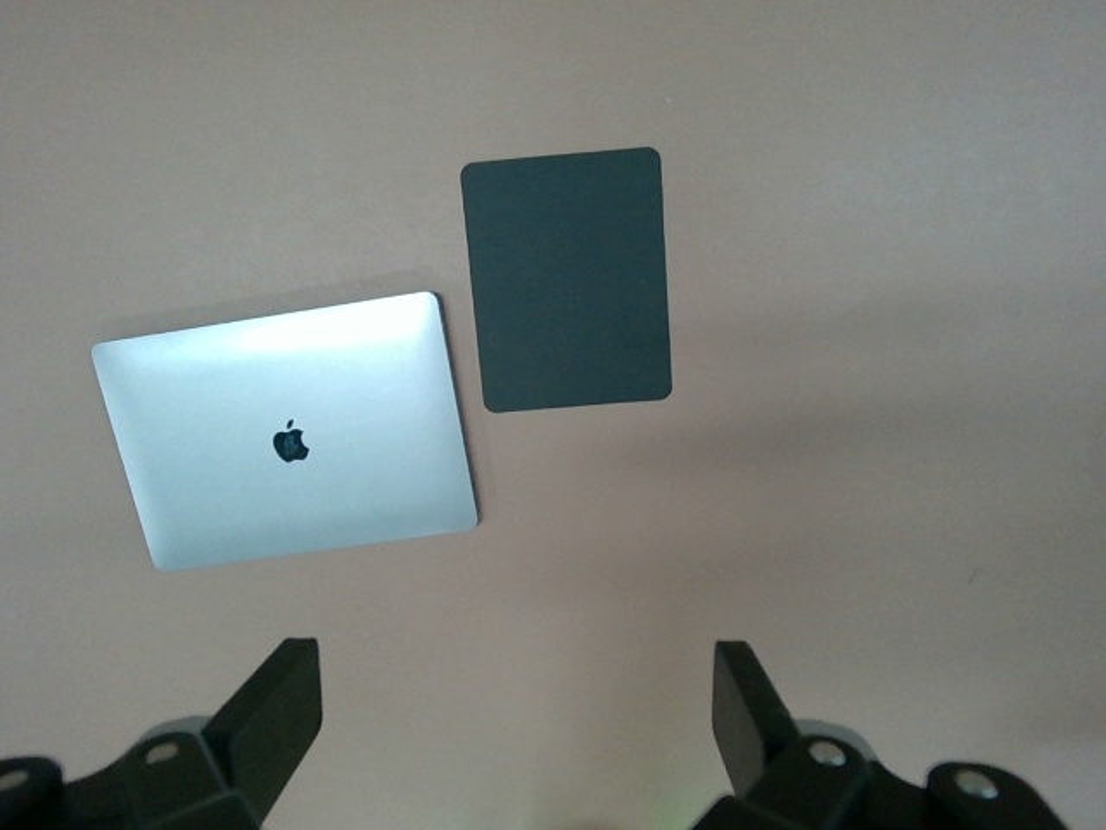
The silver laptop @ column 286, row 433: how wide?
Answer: 211 millimeters
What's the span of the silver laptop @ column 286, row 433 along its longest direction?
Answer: 306 millimeters
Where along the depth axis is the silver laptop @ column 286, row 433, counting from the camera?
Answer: 584 millimeters
